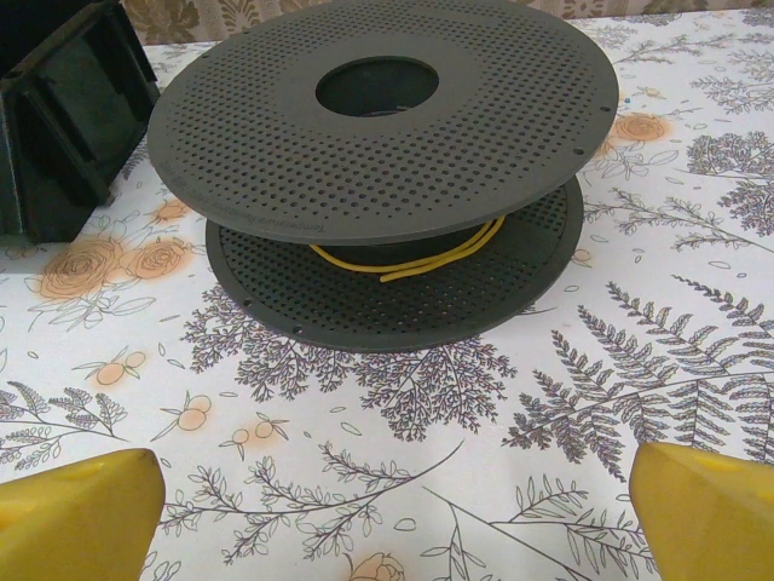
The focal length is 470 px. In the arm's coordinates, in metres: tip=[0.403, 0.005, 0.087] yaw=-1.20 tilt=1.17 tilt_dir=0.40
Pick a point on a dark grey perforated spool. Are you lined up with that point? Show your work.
Dark grey perforated spool: pixel (387, 134)
Spot straight below the gripper: (415, 557)
Error right in the image: about -0.001 m
Error up in the image: about 0.130 m
Image right, in the arm's axes = (cos(yaw), sin(yaw)) = (cos(-1.20), sin(-1.20)) = (0.362, -0.932)
Image up, in the arm's axes = (-sin(yaw), cos(yaw)) = (0.932, 0.362)
Move = error right * image right + error up * image up = -0.001 * (0.362, -0.932) + 0.130 * (0.932, 0.362) = (0.121, 0.048) m
Target = tip + move = (0.403, 0.005) + (0.121, 0.048) = (0.524, 0.053) m
Length of the move = sqrt(0.121^2 + 0.048^2) = 0.130 m
Lined up (within 0.02 m)? 0.130 >= 0.02, so no
